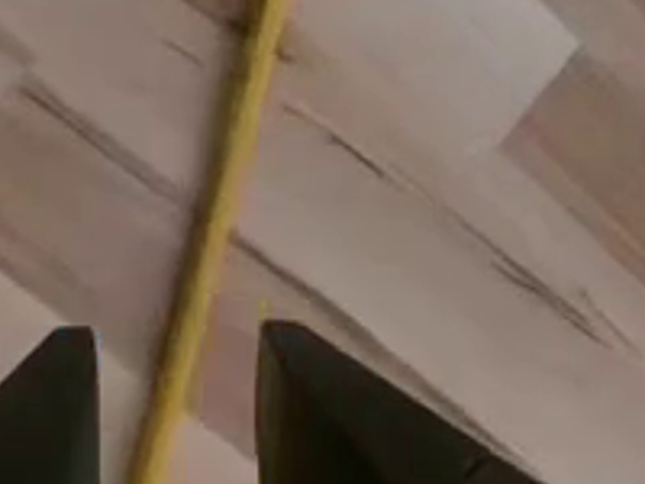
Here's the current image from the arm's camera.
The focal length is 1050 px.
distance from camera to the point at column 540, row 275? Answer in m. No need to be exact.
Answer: 0.29 m
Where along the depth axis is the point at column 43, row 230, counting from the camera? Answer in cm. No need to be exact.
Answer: 24 cm
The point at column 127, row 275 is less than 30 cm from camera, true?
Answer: yes
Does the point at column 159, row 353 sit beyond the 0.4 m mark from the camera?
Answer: no
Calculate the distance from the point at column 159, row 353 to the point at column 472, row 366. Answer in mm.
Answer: 83 mm
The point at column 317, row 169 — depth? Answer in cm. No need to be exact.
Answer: 26 cm
